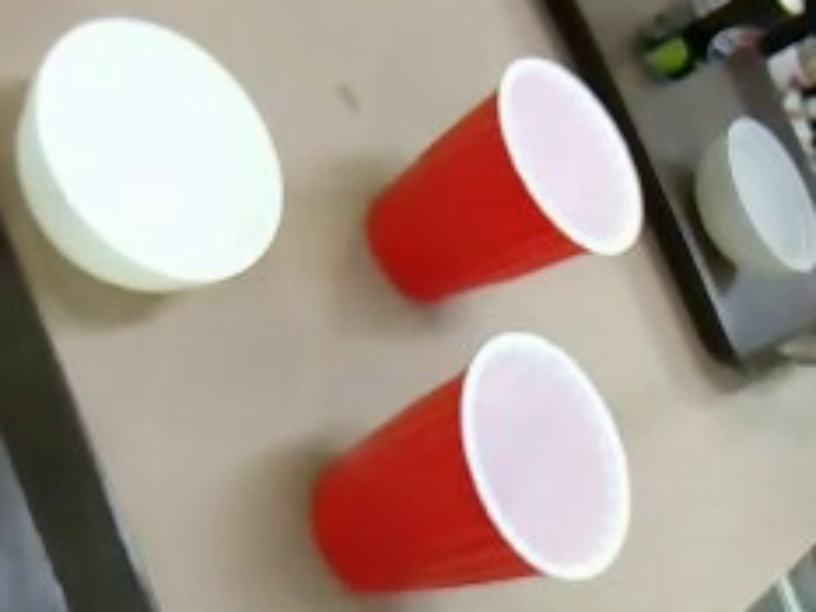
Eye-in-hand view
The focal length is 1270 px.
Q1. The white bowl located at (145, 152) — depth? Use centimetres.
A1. About 50.4 cm.

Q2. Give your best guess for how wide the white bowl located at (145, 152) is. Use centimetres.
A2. About 11.9 cm.

